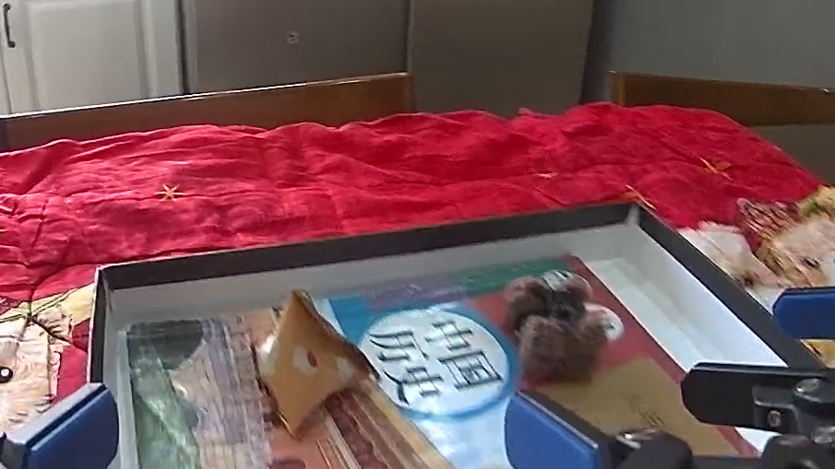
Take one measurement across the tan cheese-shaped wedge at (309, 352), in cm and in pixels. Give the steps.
Physical span ~ 3.7 cm
Edges: (268, 388), (335, 330)
Span in pixels = sqrt((335 - 268)**2 + (388 - 330)**2) = 89 px
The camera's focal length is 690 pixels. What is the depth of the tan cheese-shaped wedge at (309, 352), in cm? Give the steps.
Depth = focal length * physical span / span in pixels = 690 * 3.7 / 89 = 28.7 cm
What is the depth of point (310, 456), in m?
0.27
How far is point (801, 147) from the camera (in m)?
0.63
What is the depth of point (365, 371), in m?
0.30
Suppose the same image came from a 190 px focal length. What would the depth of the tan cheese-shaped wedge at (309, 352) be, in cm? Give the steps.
Depth = focal length * physical span / span in pixels = 190 * 3.7 / 89 = 7.9 cm
